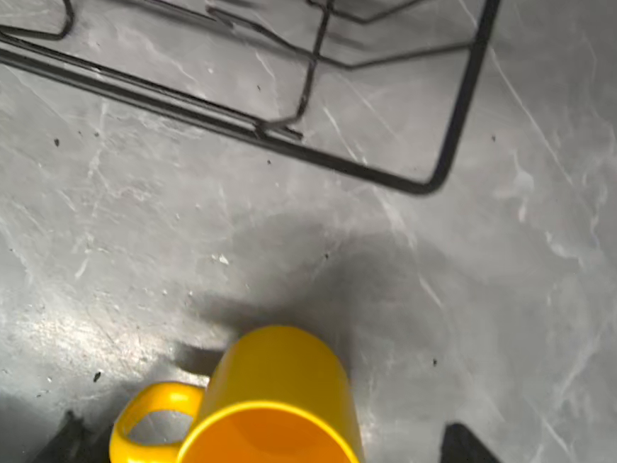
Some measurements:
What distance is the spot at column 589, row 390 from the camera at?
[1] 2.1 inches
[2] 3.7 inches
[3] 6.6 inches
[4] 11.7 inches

[4]

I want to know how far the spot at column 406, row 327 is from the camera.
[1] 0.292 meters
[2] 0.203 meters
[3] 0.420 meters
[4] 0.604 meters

[1]

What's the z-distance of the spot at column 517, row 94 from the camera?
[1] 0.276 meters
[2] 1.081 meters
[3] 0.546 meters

[1]

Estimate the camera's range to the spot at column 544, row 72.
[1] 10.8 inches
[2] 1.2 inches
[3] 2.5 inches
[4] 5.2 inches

[1]

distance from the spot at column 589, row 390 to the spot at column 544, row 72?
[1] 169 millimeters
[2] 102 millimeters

[1]

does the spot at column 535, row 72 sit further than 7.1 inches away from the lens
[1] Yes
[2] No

[1]

